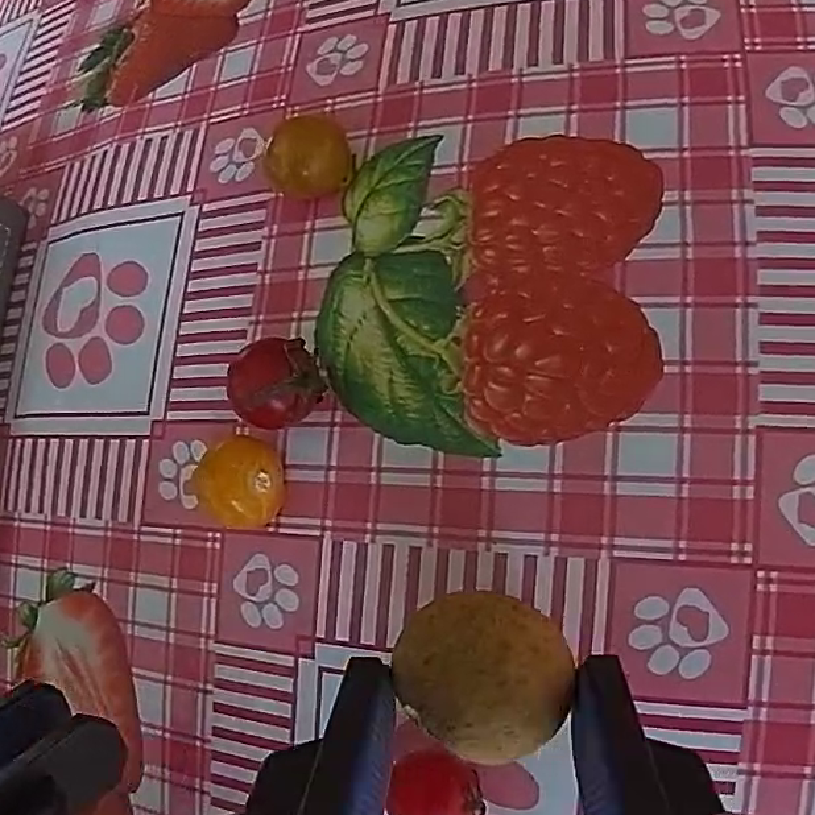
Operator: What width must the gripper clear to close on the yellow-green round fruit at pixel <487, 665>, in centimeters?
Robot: 2.7 cm
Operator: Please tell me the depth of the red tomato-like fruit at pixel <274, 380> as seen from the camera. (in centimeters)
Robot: 17.9 cm
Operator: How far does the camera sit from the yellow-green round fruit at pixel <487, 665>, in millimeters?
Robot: 113 mm
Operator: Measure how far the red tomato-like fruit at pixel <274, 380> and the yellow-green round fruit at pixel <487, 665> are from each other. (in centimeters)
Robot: 9.5 cm
